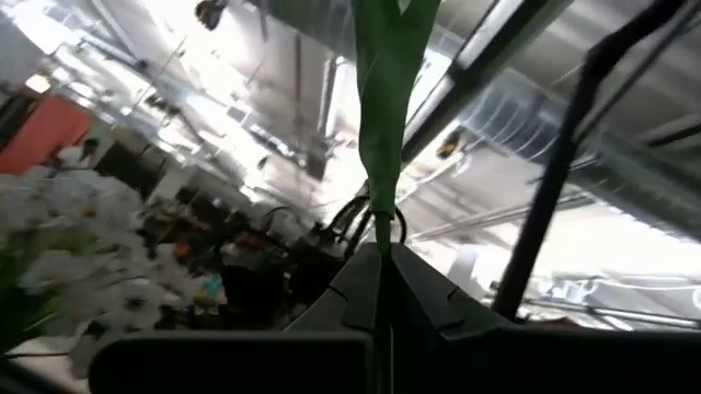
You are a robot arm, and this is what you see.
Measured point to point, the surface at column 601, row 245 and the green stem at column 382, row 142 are 4.3 m apart.
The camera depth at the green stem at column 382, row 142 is 0.1 m.
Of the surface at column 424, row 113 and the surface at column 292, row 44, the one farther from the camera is the surface at column 292, row 44.
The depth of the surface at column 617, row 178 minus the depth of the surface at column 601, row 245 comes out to -1.1 m.
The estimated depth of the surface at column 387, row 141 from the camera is 0.1 m.
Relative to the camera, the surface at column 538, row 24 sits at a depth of 1.4 m.
